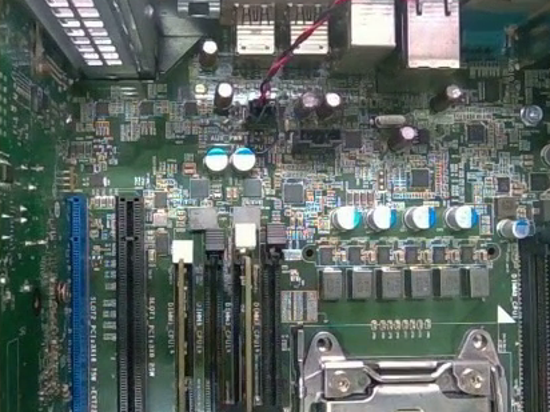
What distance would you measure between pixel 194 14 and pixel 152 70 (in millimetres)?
27

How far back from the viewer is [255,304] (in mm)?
185

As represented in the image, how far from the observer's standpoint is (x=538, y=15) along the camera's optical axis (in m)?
0.193

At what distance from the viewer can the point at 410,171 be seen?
0.198 metres

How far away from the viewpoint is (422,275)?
18.9 cm

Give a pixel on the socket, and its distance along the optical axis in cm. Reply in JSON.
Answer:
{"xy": [409, 410], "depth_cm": 18.7}

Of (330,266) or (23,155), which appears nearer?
(23,155)

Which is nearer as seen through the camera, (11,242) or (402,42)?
(11,242)

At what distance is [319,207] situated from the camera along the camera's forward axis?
193 millimetres

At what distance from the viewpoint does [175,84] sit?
18.9 centimetres

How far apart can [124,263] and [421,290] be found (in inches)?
4.06

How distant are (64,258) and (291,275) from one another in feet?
0.256

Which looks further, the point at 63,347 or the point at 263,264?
the point at 263,264

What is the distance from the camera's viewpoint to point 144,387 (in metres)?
0.179

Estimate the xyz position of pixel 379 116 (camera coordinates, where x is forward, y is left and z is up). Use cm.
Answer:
(19.5, -3.7, 3.2)

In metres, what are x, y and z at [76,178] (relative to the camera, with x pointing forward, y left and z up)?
(0.182, 0.070, 0.010)

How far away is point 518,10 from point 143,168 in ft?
0.456

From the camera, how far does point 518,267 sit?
0.201 metres
